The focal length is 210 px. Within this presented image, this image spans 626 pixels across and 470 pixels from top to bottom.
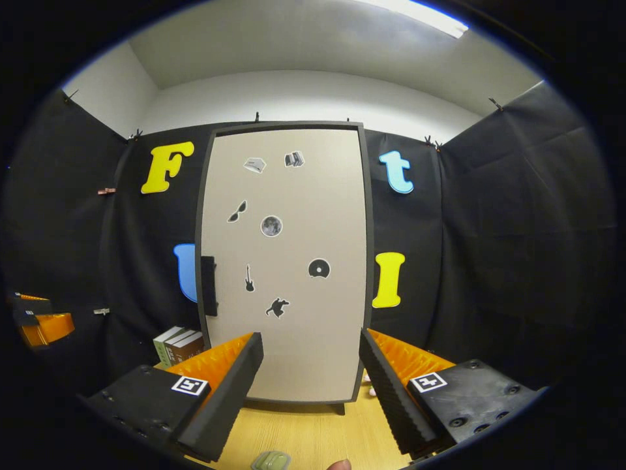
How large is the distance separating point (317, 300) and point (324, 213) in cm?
20.4

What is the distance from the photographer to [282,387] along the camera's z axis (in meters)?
0.390

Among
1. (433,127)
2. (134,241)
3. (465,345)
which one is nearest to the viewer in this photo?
(465,345)

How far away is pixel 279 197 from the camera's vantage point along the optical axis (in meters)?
0.436

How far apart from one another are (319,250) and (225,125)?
1.027 m

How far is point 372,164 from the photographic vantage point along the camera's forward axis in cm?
105.5

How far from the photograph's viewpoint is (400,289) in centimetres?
107.4

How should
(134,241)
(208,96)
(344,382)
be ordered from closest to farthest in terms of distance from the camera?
(344,382), (134,241), (208,96)

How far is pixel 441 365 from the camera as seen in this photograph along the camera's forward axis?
0.074 m

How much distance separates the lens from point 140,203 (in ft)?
2.545

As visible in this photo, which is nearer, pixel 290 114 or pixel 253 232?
pixel 253 232

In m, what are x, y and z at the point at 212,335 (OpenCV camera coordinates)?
(-0.238, 0.271, 0.401)

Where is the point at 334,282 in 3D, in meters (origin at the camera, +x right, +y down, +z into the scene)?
(0.044, 0.111, 0.415)

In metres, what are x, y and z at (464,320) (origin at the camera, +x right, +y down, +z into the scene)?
(0.678, 0.419, 0.672)

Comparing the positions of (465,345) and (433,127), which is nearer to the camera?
(465,345)

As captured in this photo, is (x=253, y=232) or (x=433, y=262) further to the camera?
(x=433, y=262)

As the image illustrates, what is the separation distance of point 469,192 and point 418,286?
0.651 m

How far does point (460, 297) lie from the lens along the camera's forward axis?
0.732 m

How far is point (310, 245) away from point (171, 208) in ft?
2.630

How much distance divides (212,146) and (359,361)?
0.706m

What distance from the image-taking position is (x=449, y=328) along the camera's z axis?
29.53 inches

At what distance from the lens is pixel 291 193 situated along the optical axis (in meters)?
0.436

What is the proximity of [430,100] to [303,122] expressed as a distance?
177.4 cm
